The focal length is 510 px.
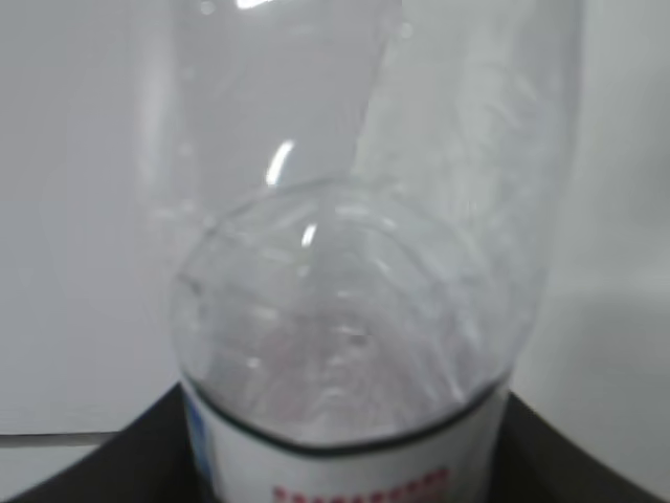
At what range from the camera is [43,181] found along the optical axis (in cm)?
31.1

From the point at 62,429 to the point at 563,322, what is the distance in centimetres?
29.0

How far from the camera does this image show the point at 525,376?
0.241 meters

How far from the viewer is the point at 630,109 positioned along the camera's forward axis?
20.7 centimetres

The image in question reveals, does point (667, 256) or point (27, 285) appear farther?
point (27, 285)

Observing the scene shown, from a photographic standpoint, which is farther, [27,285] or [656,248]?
[27,285]

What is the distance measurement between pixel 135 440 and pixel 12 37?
0.318m

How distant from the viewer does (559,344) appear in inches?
8.86

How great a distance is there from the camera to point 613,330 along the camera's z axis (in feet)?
0.665

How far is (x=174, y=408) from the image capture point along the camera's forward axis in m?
0.088

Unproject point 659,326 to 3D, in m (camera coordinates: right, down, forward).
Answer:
(0.117, 0.033, 0.187)

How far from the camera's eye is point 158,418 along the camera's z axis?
8.5 centimetres

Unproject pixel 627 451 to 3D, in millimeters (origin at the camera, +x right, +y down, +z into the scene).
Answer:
(107, 79, 189)

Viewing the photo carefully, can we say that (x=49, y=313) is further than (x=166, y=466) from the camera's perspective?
Yes

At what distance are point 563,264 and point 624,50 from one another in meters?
0.092

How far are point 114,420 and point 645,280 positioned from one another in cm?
30.0

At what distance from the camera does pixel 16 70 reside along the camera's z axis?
30.9 centimetres

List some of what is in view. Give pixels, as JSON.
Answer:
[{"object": "clear bottle", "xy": [356, 315]}]
